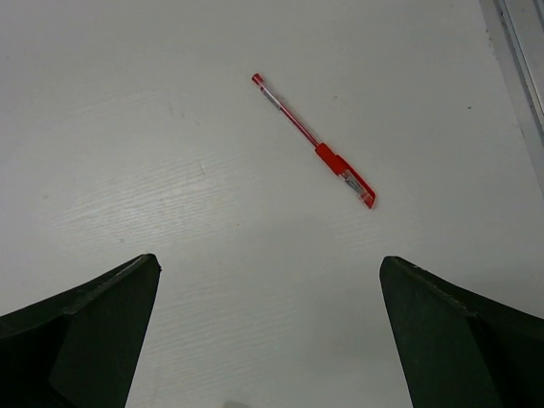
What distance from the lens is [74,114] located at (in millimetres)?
346

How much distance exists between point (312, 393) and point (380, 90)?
25.2cm

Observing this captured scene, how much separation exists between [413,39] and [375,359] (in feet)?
0.860

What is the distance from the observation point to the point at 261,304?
0.309 meters

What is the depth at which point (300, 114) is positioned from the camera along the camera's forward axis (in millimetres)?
320

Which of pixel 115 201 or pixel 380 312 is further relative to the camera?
pixel 115 201

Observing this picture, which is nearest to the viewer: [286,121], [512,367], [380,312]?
[512,367]

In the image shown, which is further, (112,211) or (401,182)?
(112,211)

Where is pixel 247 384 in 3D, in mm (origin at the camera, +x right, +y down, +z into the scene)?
(-20, 148, 305)

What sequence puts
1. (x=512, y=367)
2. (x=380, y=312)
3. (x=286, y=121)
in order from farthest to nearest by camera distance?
(x=286, y=121), (x=380, y=312), (x=512, y=367)

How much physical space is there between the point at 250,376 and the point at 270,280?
0.081m

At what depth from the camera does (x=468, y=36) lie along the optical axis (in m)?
0.310

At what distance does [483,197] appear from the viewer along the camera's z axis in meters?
0.297

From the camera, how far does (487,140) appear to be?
0.986 ft

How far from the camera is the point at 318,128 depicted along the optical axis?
317 millimetres

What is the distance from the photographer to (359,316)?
0.981 feet

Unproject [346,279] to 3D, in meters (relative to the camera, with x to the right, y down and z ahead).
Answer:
(0.060, 0.061, 0.303)

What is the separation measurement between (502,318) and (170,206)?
0.282m

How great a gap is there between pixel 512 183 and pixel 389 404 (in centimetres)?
19.8

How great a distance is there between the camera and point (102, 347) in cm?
10.2

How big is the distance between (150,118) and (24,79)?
0.447 feet

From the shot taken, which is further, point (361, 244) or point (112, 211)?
point (112, 211)

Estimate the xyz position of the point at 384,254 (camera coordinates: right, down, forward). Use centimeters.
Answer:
(9.0, 4.0, 30.2)
